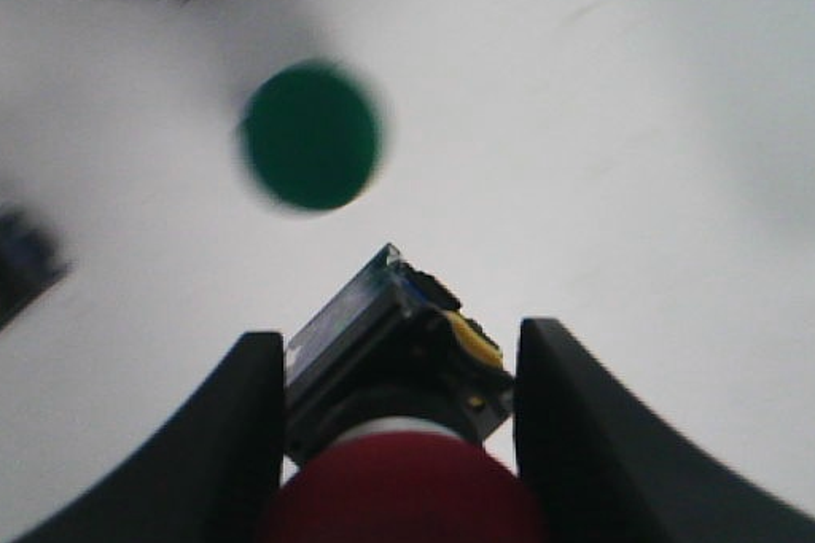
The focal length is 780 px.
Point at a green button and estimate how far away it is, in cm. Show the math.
Pixel: (311, 126)
Endpoints: (272, 79), (352, 198)
Apparent span = √((352 - 272)² + (198 - 79)²) = 143 px
Physical span ≈ 3.7 cm
Distance = focal length × physical span / apparent span = 780 × 3.7 / 143 = 20.2 cm
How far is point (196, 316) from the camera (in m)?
0.277
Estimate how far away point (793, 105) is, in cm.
30.8
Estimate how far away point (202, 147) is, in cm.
27.4
